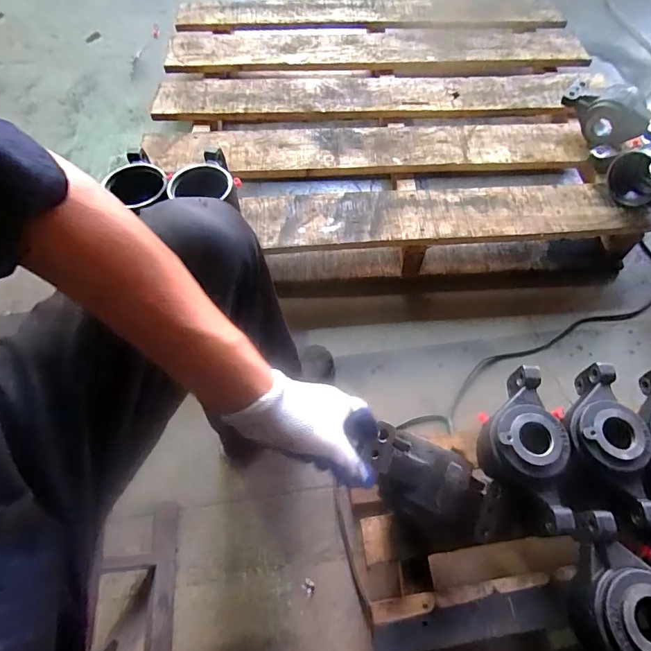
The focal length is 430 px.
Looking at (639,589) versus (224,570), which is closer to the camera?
(639,589)

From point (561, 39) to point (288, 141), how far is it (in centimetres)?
94.1

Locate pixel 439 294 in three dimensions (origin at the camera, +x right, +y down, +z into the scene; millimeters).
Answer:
(259, -71, 931)

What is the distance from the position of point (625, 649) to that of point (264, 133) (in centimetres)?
109.3

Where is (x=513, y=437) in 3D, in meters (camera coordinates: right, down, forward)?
(0.261, 0.153, 0.569)

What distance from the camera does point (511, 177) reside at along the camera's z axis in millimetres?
1099

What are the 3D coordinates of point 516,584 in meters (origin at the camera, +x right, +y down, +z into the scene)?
(0.264, 0.354, 0.572)

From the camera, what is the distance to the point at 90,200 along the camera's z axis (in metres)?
0.30

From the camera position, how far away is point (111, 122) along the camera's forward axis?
3.980 feet

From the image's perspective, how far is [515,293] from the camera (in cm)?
90.7

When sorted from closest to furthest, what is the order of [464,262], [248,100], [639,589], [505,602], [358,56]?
1. [639,589]
2. [505,602]
3. [464,262]
4. [248,100]
5. [358,56]

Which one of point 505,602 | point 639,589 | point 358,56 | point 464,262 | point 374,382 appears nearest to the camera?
point 639,589

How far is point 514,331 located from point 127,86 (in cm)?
130.8

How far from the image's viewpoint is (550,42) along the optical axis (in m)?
1.21

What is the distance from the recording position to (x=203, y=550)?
2.373 feet

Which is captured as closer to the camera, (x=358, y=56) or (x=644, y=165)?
(x=644, y=165)

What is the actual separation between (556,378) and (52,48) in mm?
1725

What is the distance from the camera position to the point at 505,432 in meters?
0.57

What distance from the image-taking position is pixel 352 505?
717 mm

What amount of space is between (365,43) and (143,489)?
127.6cm

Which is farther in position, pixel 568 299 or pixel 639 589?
pixel 568 299

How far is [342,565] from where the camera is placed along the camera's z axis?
69.3 centimetres

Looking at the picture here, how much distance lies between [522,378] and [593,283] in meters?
0.46
